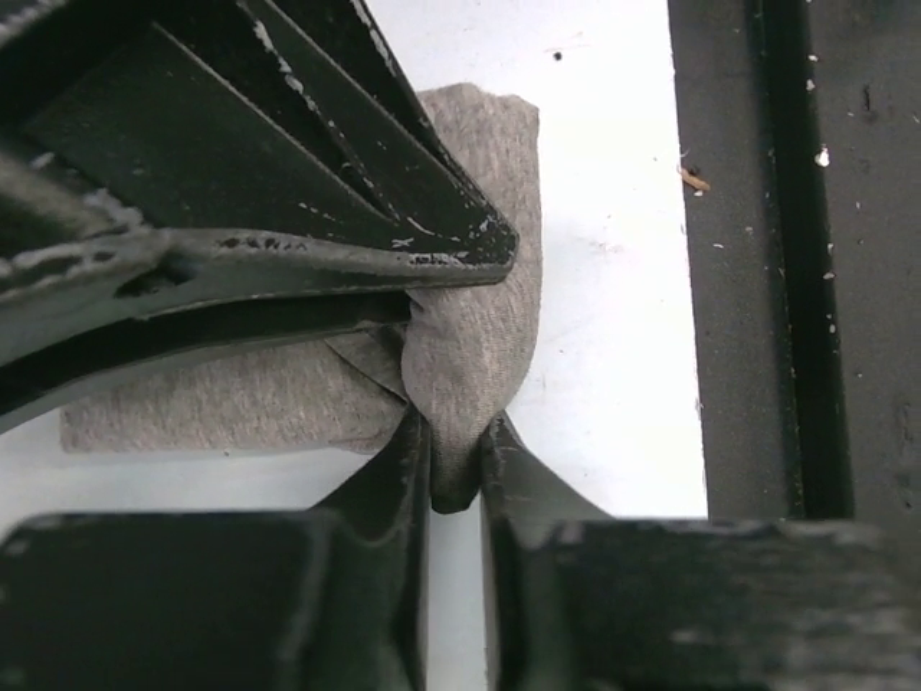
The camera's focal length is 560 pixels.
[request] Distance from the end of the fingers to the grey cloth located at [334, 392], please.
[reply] Roughly 3.3 cm.
